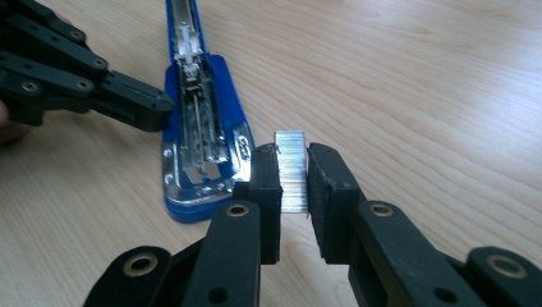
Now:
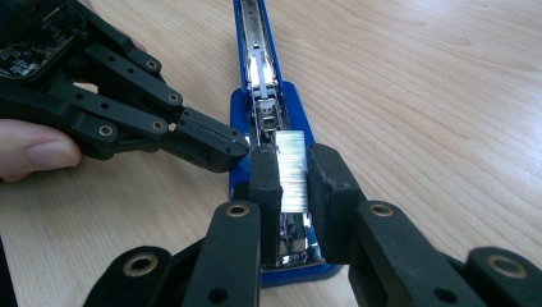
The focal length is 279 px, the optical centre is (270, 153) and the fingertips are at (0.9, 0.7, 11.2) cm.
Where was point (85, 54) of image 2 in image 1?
[6, 23]
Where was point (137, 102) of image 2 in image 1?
[64, 67]
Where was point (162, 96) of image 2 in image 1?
[87, 61]
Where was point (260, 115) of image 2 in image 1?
[184, 78]
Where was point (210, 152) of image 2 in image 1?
[138, 110]
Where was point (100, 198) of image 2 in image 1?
[41, 170]
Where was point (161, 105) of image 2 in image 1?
[88, 70]
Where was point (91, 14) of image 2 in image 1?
out of view
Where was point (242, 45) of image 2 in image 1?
[171, 24]
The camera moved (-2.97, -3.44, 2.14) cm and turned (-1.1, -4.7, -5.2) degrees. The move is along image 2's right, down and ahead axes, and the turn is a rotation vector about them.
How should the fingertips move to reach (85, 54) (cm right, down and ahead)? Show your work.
Same point in image 1: (6, 23)
Lens distortion: small
With the camera's turn undone = (6, 23) rotated by (1.1, 4.7, 5.2) degrees = (56, 4)
Shift in y = 4 - 54 = -50 px
Pixels from centre = 4 - 153 = -149 px
Depth = (focal length * move down - pixels from centre * move ahead) / shift = (279 * (-3.44) - (-149) * 2.14) / (-50) = (-959.76 - (-318.86)) / (-50) = -640.9 / (-50) = 12.8 cm
Right of the camera = (x - centre x) * depth / focal length = (85 - 270) * 12.8 / 279 = -8.5 cm
Down from the camera = (y - centre y) * depth / focal length = (54 - 153) * 12.8 / 279 = -4.5 cm
Offset = (right, down, depth) - fingertips = (-8.5, -4.5, 12.8) - (0.9, 0.7, 11.2) = (-9.4, -5.2, 1.6) cm
Between the fingers? no
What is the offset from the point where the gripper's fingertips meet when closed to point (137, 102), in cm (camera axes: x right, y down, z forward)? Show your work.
Same point in image 1: (64, 67)
Lens distortion: small
With the camera's turn undone = (64, 67) rotated by (1.1, 4.7, 5.2) degrees = (104, 49)
Shift in y = 49 - 102 = -53 px
Pixels from centre = 49 - 153 = -104 px
Depth = (focal length * move down - pixels from centre * move ahead) / shift = (279 * (-3.44) - (-104) * 2.14) / (-53) = (-959.76 - (-222.56)) / (-53) = -737.2 / (-53) = 13.9 cm
Right of the camera = (x - centre x) * depth / focal length = (137 - 270) * 13.9 / 279 = -6.6 cm
Down from the camera = (y - centre y) * depth / focal length = (102 - 153) * 13.9 / 279 = -2.5 cm
Offset = (right, down, depth) - fingertips = (-6.6, -2.5, 13.9) - (0.9, 0.7, 11.2) = (-7.5, -3.2, 2.7) cm
Between the fingers? no
